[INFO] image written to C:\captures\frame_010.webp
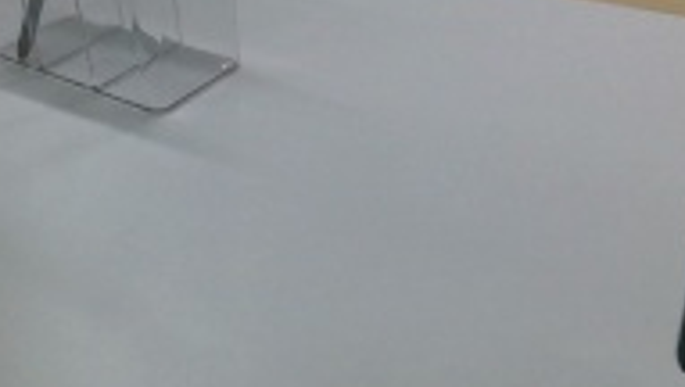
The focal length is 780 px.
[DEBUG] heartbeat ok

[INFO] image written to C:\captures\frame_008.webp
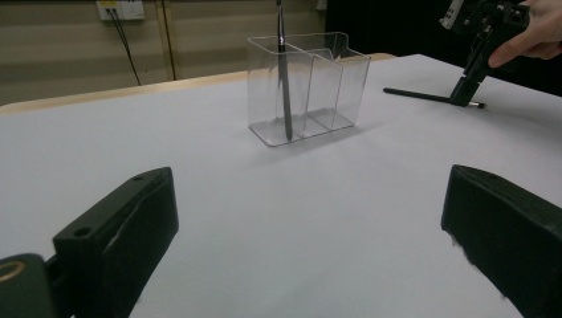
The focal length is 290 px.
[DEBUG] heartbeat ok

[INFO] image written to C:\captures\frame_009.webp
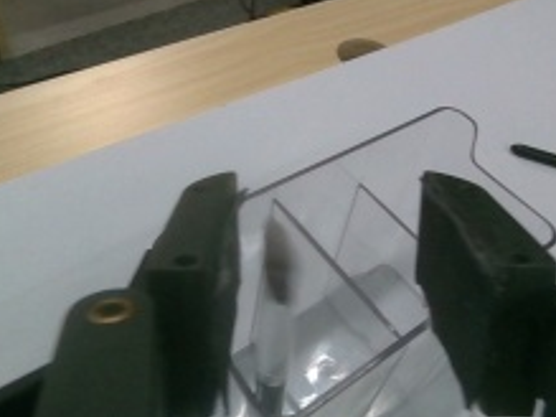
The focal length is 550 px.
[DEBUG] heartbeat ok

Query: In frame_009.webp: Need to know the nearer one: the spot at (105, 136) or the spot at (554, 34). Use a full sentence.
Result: When the spot at (105, 136) and the spot at (554, 34) are compared by distance to the camera, the closer is the spot at (105, 136).
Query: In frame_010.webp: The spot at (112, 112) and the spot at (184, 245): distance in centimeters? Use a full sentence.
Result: In the real scene, the spot at (112, 112) and the spot at (184, 245) are separated by 10.3 centimetres, point to point.
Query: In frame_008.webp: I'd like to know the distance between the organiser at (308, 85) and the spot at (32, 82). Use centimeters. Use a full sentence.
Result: distance from the organiser at (308, 85) to the spot at (32, 82) is roughly 135.7 centimetres
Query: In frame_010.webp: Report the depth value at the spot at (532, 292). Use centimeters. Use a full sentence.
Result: The estimated depth of the spot at (532, 292) from the camera is 24.3 centimetres.
